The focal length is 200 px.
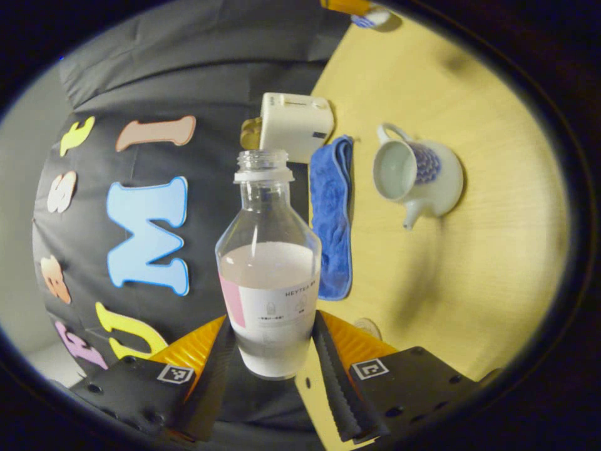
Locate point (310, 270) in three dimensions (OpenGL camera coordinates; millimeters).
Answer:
(6, -26, -101)

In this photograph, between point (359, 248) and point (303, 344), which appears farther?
point (359, 248)

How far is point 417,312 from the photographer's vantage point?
20.2cm

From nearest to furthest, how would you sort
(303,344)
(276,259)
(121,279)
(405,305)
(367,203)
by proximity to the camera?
(276,259), (303,344), (405,305), (367,203), (121,279)

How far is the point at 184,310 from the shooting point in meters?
0.478

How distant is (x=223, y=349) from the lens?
87 millimetres

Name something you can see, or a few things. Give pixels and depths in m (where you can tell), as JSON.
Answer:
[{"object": "teapot", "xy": [418, 178], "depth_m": 0.138}, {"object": "table", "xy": [490, 262]}, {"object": "bottle", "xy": [268, 275], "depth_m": 0.091}, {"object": "coaster", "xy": [367, 326], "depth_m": 0.282}, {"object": "blue towel", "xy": [333, 213], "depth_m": 0.409}, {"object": "white toaster", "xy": [297, 124], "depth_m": 0.391}]

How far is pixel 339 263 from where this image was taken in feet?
1.285

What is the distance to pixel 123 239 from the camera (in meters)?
0.440

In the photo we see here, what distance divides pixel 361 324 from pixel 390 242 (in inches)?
6.58

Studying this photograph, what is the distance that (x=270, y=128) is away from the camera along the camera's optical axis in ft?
1.257

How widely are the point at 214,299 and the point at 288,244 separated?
1.764ft

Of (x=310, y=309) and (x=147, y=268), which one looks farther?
(x=147, y=268)

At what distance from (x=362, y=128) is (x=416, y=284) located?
0.316 metres

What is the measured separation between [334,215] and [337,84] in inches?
15.09

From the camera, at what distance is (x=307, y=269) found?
10.0cm

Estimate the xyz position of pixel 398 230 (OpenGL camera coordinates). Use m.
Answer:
(0.141, -0.007, -0.262)

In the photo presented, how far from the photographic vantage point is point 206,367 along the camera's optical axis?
6.4 centimetres
